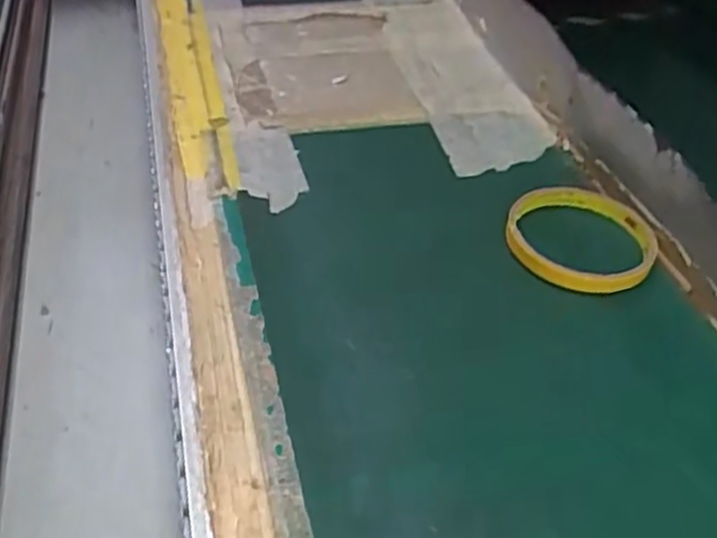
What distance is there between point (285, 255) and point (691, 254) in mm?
227

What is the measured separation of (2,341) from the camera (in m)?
0.487

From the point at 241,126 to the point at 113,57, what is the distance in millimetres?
569

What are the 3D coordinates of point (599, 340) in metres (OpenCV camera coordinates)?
(0.120, 0.036, 0.374)

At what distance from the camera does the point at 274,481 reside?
12.26 inches

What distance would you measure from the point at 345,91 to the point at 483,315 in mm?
240

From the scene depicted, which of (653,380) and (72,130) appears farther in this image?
(72,130)

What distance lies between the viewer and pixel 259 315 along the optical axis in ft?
1.258

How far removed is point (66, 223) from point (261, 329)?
36.0 cm

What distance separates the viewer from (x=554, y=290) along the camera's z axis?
0.409 metres

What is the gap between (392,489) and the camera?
12.48 inches

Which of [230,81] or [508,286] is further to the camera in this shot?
[230,81]

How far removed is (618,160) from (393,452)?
0.780 ft

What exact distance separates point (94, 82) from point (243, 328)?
2.530ft

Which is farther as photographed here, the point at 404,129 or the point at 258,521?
the point at 404,129

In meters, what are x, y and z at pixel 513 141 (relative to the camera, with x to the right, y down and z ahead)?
(0.106, -0.088, 0.513)

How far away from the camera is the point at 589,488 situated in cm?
31.5

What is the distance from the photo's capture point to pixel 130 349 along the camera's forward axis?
0.520 meters

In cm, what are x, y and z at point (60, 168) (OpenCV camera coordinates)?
(-29.7, -10.0, 71.9)

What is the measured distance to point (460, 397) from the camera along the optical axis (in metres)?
0.354

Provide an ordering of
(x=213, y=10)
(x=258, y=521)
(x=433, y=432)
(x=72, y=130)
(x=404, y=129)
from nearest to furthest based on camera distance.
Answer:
1. (x=258, y=521)
2. (x=433, y=432)
3. (x=404, y=129)
4. (x=213, y=10)
5. (x=72, y=130)

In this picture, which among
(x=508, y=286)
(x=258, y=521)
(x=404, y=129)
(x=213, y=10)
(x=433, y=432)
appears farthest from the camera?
(x=213, y=10)

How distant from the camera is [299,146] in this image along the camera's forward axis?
1.682ft
